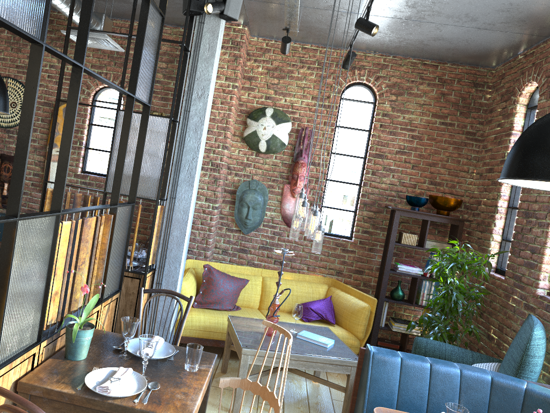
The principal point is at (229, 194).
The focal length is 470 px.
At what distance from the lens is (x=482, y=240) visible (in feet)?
15.3

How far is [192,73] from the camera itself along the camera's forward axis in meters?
3.95

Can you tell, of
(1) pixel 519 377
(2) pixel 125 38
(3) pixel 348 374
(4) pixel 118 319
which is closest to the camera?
(1) pixel 519 377

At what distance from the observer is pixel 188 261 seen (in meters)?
5.03

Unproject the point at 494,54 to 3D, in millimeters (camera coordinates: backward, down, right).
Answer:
(-4688, -1382, 2615)

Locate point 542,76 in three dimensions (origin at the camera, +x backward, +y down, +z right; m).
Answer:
(-4.04, -1.00, 2.66)

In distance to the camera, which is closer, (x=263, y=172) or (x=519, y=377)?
(x=519, y=377)

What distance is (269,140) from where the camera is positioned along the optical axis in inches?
207

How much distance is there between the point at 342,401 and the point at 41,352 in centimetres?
275

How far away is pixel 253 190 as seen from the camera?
5337 mm

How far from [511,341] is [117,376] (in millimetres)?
3263

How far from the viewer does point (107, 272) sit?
9.41 feet

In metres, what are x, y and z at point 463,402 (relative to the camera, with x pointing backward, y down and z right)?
(-2.72, 1.20, 1.35)

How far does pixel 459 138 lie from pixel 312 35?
196 centimetres

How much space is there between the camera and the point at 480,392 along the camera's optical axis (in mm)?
2720

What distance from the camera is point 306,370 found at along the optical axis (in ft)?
14.8

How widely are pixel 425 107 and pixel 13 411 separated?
4.90 metres

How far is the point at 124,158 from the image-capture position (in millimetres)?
2839

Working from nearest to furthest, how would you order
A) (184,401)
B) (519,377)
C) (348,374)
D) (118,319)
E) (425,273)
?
(184,401)
(519,377)
(348,374)
(118,319)
(425,273)

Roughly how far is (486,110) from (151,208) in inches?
153

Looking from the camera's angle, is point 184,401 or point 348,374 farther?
point 348,374

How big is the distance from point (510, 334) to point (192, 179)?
289 cm

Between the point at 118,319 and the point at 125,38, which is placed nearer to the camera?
the point at 118,319
